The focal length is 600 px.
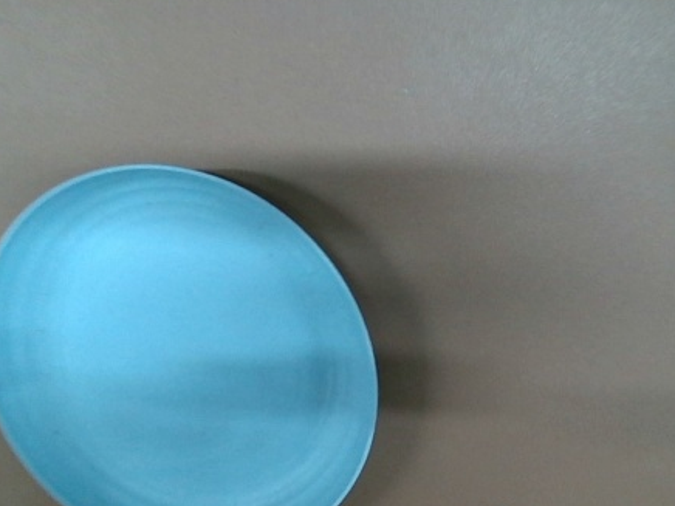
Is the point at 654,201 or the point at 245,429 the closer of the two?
the point at 654,201

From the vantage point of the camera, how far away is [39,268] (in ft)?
0.971

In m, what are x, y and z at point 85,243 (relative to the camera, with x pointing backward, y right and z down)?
(-0.293, -0.122, -0.004)

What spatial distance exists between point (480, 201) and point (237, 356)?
0.137 meters

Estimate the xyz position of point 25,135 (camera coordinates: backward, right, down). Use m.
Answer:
(-0.294, -0.150, -0.056)

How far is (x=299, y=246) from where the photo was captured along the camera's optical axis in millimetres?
267

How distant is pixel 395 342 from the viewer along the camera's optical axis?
28.0cm

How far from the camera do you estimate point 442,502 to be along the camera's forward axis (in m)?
0.292

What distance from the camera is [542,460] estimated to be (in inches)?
10.93

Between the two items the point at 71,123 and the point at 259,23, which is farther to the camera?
the point at 71,123

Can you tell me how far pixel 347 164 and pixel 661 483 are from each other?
0.682 feet

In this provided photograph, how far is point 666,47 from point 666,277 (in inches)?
3.63

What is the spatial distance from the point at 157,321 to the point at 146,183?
2.72 inches

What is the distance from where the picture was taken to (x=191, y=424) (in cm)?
30.5

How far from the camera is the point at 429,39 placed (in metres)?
0.250

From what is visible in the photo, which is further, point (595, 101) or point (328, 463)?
point (328, 463)

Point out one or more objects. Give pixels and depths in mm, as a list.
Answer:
- blue plate (172, 359): 300 mm

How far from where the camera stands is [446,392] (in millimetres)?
280
